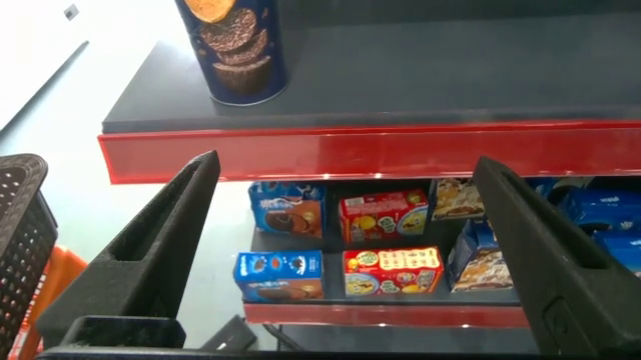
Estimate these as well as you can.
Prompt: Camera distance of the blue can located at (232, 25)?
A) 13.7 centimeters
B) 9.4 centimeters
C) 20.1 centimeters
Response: C

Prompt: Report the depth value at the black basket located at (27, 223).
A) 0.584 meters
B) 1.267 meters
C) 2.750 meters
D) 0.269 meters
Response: D

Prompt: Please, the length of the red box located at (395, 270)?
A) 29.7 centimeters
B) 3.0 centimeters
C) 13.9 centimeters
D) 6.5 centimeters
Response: C

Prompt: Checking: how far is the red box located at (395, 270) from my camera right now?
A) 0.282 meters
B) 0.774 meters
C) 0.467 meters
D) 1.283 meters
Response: C

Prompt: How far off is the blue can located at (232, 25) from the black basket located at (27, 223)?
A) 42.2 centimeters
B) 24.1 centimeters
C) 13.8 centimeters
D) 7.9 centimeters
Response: B

